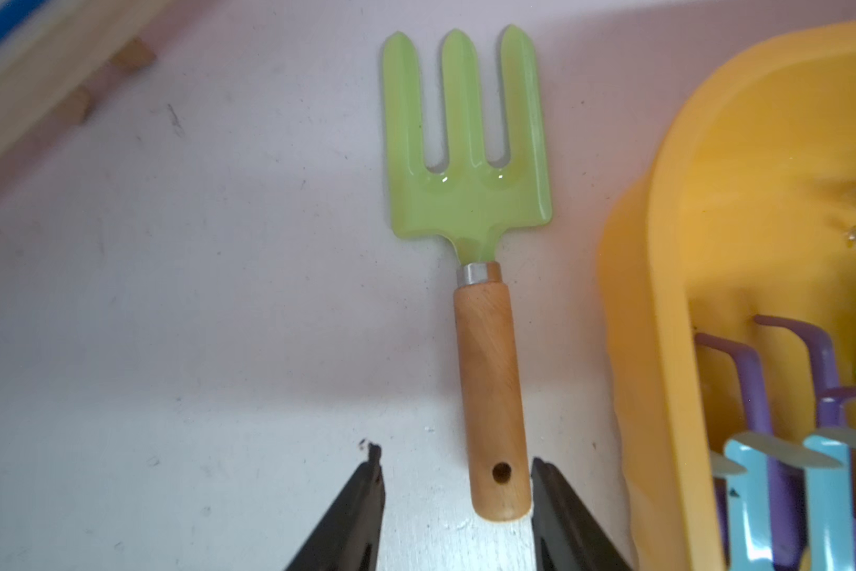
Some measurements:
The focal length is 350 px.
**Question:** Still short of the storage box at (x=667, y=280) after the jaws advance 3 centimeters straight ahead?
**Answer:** No.

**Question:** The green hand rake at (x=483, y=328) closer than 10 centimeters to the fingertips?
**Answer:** Yes.

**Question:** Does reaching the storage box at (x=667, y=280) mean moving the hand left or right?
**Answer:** Right.

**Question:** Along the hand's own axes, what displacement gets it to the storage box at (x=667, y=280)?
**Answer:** 5.2 centimeters to the right, 5.0 centimeters up and 1.5 centimeters forward.

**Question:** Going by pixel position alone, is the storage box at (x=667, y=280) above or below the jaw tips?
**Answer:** Above.

